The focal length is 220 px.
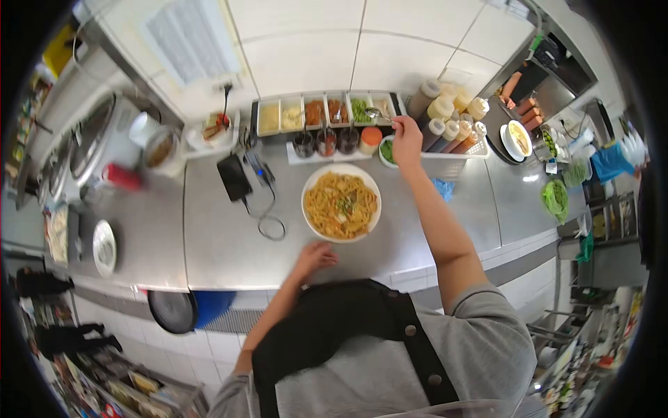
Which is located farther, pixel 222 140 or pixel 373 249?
pixel 373 249

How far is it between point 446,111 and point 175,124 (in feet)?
3.034

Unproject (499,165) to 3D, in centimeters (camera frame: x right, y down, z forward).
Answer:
(82.1, -24.0, 77.2)

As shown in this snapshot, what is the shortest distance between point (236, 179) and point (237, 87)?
0.301 m

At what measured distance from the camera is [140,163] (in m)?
0.563

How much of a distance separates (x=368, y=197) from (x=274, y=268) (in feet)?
1.200

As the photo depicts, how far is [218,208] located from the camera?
2.050ft

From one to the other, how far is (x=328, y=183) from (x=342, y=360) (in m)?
0.508

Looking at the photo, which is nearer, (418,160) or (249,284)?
(418,160)

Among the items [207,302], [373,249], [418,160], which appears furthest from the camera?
[207,302]

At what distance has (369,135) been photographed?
61.5cm

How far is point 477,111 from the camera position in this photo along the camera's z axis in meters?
0.544

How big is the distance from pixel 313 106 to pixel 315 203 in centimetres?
32.1

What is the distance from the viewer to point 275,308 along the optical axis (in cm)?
43.2

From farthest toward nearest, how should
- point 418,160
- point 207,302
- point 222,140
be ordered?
point 207,302 > point 222,140 > point 418,160

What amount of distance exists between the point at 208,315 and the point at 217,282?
623mm

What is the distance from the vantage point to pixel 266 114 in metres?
0.624

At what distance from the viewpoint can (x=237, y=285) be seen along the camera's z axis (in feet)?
2.046

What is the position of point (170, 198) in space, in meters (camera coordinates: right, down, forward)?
(-0.576, -0.058, 0.620)

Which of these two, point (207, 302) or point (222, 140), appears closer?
point (222, 140)

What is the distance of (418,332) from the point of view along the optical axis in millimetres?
212

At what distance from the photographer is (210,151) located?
0.613m

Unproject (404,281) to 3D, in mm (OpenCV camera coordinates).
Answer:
(544, 486, 1447)
